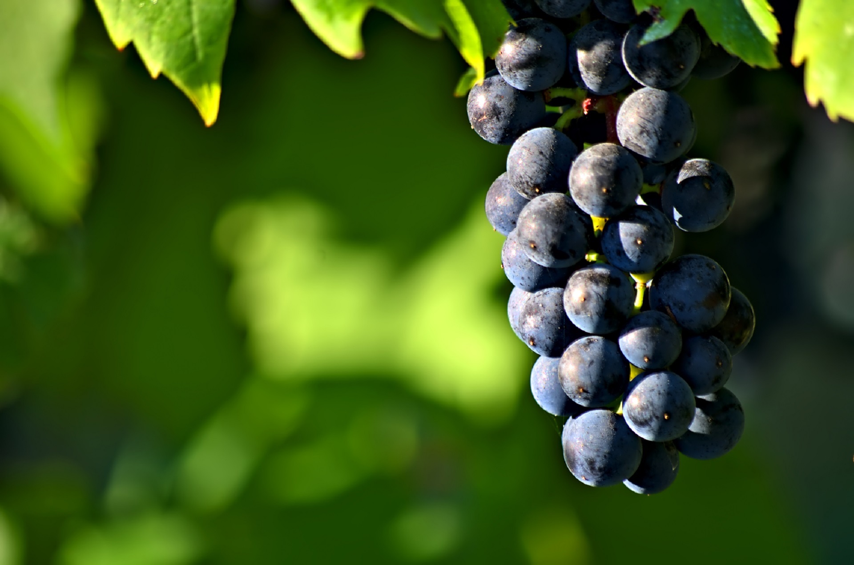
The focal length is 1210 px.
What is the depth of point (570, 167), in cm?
21.7
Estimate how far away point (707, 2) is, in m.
0.209
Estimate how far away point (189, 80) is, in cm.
21.4
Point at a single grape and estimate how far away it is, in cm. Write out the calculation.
Position in the image: (600, 448)
Opposite edges: (566, 423), (634, 473)
Size in the image = sqrt((634 - 566)^2 + (473 - 423)^2) = 84 px
True size ≈ 1.5 cm
Depth = focal length * true size / size in the image = 1210 * 1.5 / 84 = 21.6 cm
